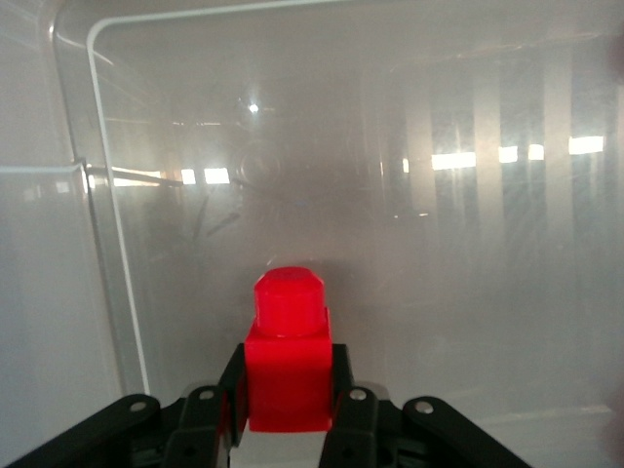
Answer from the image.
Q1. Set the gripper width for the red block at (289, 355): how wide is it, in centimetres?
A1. 3.1

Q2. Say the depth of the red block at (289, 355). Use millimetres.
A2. 132

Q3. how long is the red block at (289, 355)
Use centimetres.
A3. 5.9

